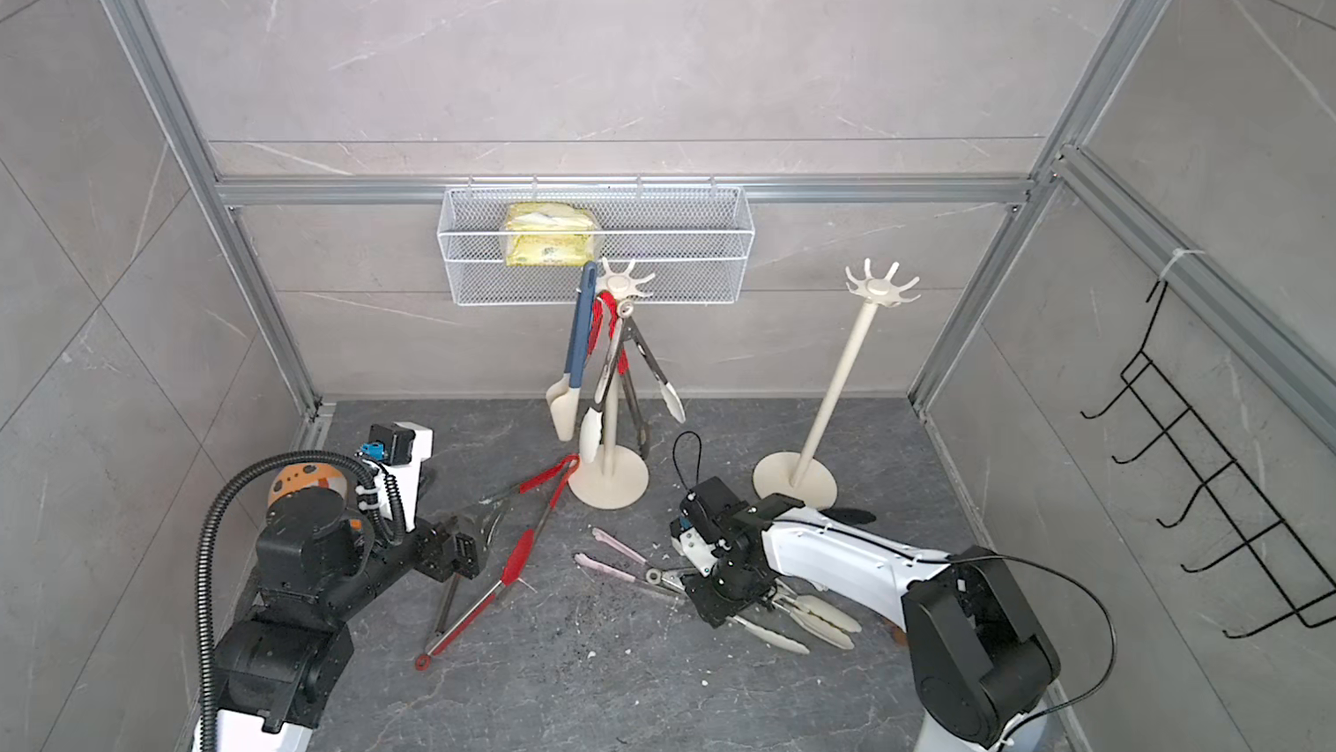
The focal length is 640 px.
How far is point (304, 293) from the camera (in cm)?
111.0
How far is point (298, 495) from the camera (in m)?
0.50
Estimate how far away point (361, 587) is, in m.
0.54
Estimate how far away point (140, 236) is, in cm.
81.1
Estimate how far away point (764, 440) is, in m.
1.18
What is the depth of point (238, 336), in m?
1.05
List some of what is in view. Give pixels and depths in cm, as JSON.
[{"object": "white wire mesh basket", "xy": [533, 244], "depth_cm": 87.3}, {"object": "yellow packet in basket", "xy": [528, 216], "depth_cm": 85.6}]
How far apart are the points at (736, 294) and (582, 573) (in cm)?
48.2
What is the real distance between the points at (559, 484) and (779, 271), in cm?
50.6
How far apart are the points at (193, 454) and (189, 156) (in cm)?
41.2
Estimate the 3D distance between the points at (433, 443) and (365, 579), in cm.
12.9
